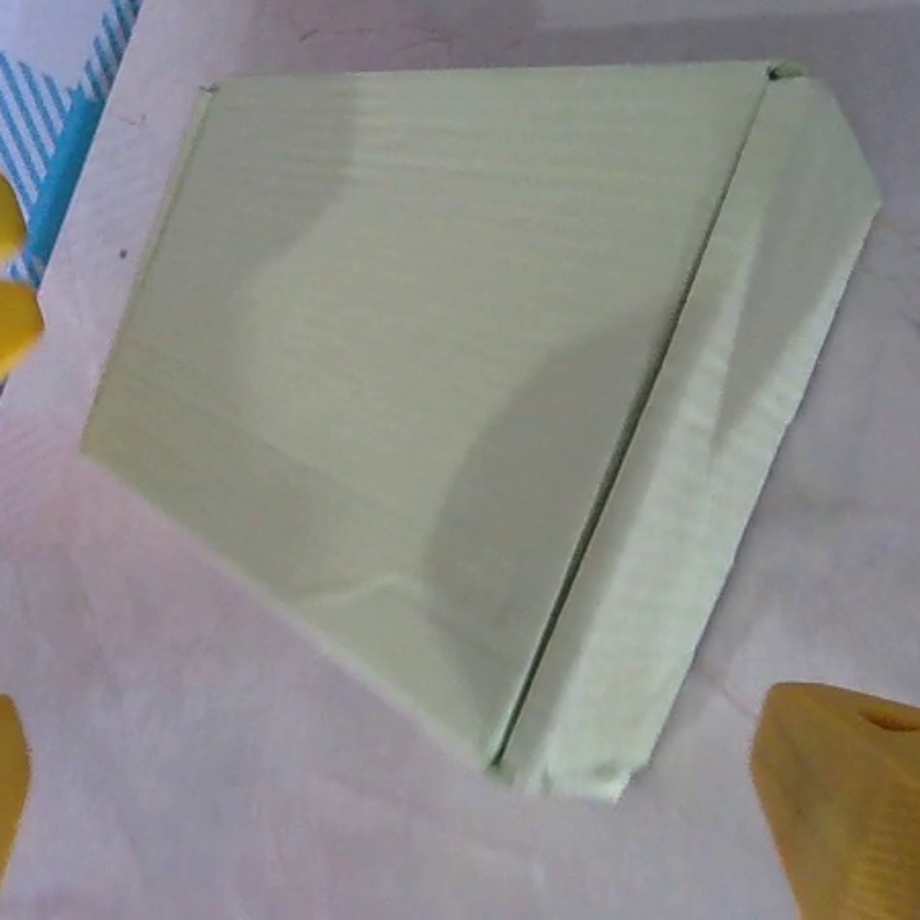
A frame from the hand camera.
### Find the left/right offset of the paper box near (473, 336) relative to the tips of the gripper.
Right by 14 millimetres.

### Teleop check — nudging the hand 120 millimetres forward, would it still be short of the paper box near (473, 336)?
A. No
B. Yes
A

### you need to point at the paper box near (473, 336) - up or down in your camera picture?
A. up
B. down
A

